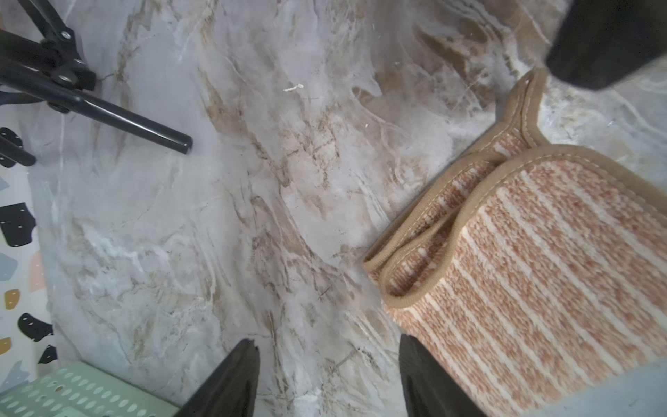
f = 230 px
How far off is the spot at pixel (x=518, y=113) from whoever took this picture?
roughly 0.137 metres
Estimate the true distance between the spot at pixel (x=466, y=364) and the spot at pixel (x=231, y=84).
roughly 0.264 metres
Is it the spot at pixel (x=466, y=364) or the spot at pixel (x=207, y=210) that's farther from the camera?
the spot at pixel (x=207, y=210)
